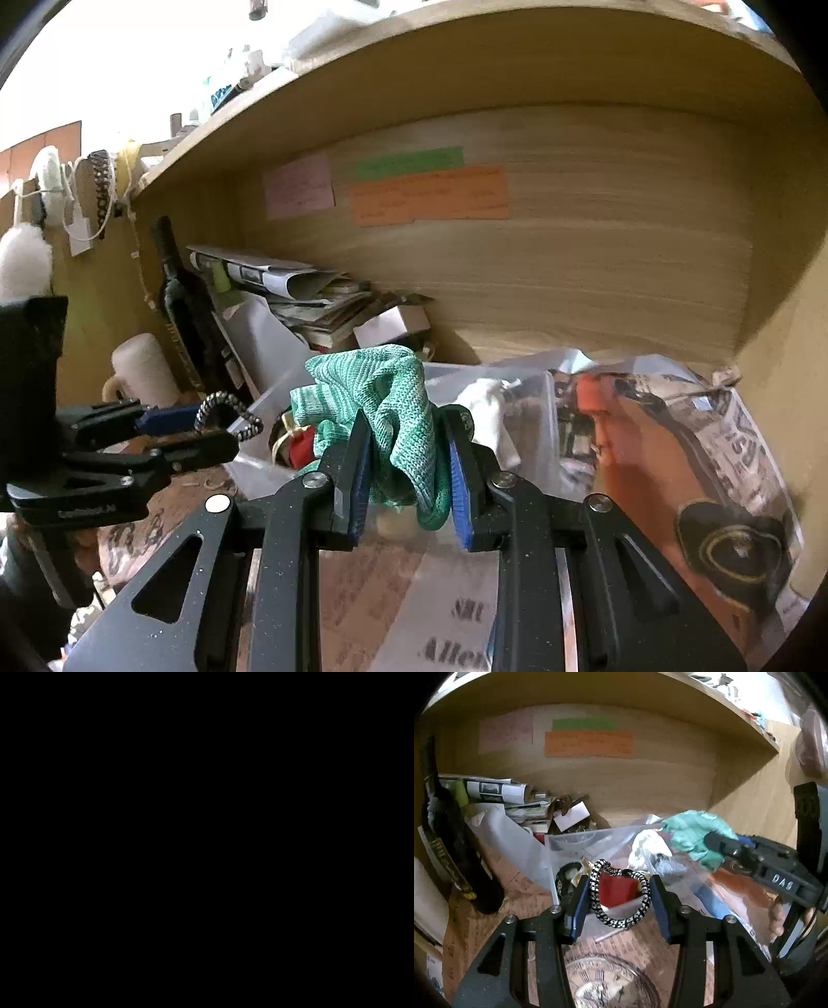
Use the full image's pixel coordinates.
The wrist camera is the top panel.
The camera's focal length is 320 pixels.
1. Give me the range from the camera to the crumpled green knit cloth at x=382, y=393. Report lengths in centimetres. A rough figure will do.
Close to 12 centimetres.
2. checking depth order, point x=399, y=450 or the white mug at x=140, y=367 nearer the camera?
Point x=399, y=450 is nearer.
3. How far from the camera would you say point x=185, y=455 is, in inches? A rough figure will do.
Looks like 5 inches.
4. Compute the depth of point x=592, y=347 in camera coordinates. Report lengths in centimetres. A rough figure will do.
35 centimetres or so.
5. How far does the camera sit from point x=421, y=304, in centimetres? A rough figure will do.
Roughly 42 centimetres from the viewpoint.
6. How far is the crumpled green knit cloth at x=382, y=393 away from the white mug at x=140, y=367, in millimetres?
395 millimetres or so.
